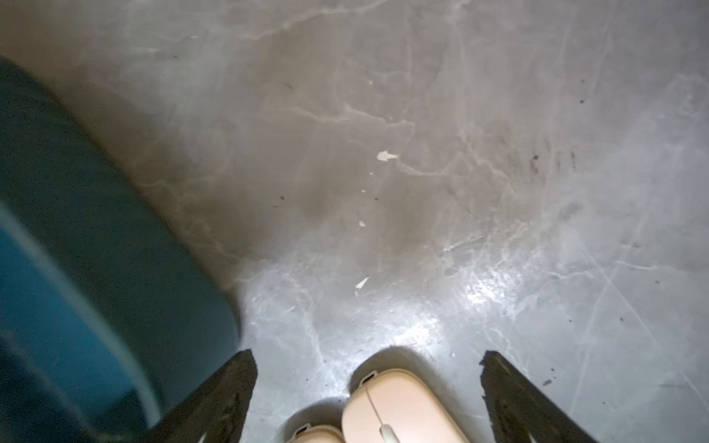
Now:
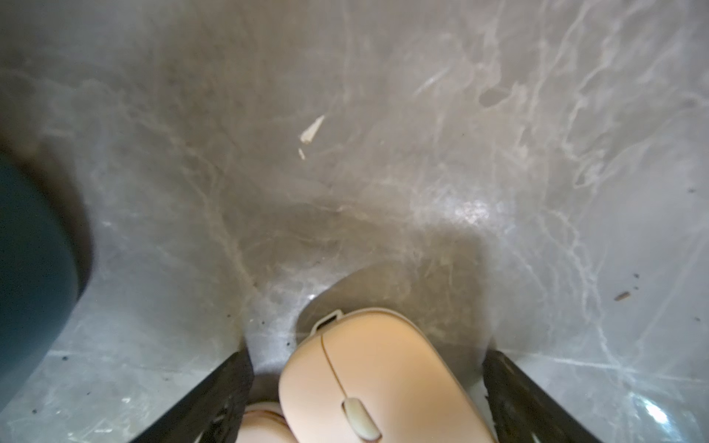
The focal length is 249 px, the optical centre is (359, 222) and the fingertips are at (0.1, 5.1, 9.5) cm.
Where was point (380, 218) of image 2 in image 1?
[396, 327]
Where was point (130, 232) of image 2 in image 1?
[263, 328]
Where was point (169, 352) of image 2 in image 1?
[268, 401]
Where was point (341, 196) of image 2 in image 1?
[374, 315]
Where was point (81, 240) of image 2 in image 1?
[238, 330]
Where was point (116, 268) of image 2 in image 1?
[251, 347]
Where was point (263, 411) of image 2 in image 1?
[325, 430]
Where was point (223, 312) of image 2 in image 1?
[304, 377]
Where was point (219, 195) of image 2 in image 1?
[312, 312]
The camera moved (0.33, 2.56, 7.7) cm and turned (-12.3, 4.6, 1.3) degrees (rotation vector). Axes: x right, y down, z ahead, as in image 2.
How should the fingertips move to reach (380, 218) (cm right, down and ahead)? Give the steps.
In image 1: (396, 327)
Lens distortion: small, but non-square pixels can throw off triangulation
Estimated depth: about 7.8 cm
Right of the camera = (x - centre x) * depth / focal length = (380 - 359) * 7.8 / 249 = 0.7 cm
Down from the camera = (y - centre y) * depth / focal length = (218 - 222) * 7.8 / 249 = -0.1 cm
From the fingertips = (right, down, depth) - fingertips = (0.7, -0.1, 7.8) - (0.1, 5.1, 9.5) = (0.6, -5.2, -1.7) cm
Is that point where the fingertips would close? no
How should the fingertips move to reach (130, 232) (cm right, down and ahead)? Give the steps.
In image 1: (263, 328)
Lens distortion: small
With the camera's turn undone = (263, 328) rotated by (12.3, -4.6, -1.3) degrees = (248, 274)
Disparity in x = 248 - 130 = 118 px
Pixels from centre = 248 - 359 = -111 px
Depth = (focal length * move right - pixels from centre * move ahead) / disparity = (249 * 0.33 - (-111) * 7.7) / 118 = (82.17 - (-854.7)) / 118 = 936.87 / 118 = 7.9 cm
Right of the camera = (x - centre x) * depth / focal length = (130 - 359) * 7.9 / 249 = -7.3 cm
Down from the camera = (y - centre y) * depth / focal length = (232 - 222) * 7.9 / 249 = 0.3 cm
From the fingertips = (right, down, depth) - fingertips = (-7.3, 0.3, 7.9) - (0.1, 5.1, 9.5) = (-7.4, -4.8, -1.6) cm
Is that point where the fingertips would close? no
